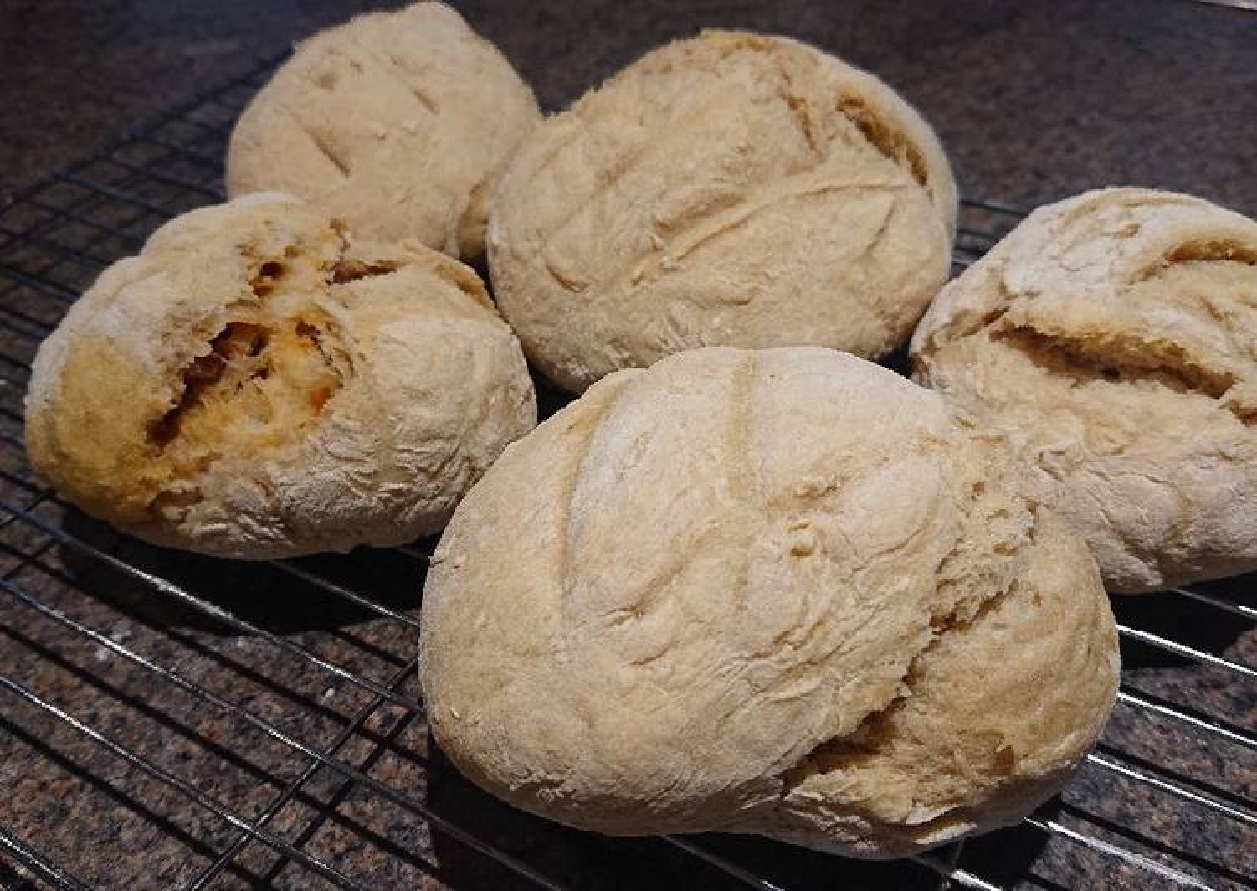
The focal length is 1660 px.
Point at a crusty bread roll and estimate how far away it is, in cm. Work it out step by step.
Location: (767, 613)
Endpoints: (425, 588), (1113, 638)
Size in the image = sqrt((1113 - 425)**2 + (638 - 588)**2) = 690 px
Real size ~ 12.0 cm
Depth = focal length * real size / size in the image = 1660 * 12.0 / 690 = 28.9 cm
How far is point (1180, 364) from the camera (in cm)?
33.5
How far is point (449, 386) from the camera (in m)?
0.356
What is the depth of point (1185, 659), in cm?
35.3
